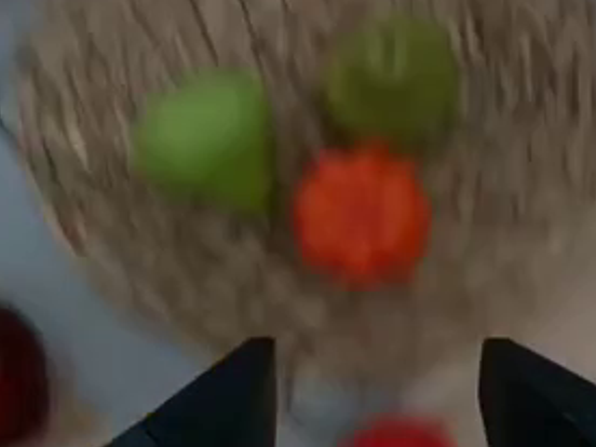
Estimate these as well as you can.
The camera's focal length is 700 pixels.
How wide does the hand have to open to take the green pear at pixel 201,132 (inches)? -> about 2.8 inches
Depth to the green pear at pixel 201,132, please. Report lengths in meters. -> about 0.357 meters
